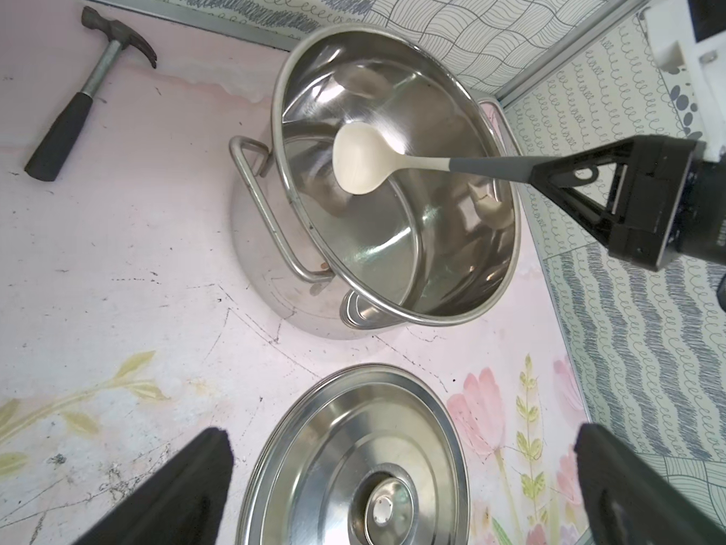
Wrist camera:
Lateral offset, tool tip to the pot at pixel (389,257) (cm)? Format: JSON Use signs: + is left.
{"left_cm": 1.7}

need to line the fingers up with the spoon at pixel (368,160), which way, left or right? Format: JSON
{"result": "left"}

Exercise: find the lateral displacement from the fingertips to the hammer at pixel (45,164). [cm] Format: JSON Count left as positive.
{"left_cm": 28.9}

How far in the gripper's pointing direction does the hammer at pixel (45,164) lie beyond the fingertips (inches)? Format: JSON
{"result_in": 8.8}

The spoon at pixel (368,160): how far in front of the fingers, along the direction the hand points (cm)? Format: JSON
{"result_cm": 35.7}

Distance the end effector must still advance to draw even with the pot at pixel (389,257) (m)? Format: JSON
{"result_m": 0.355}

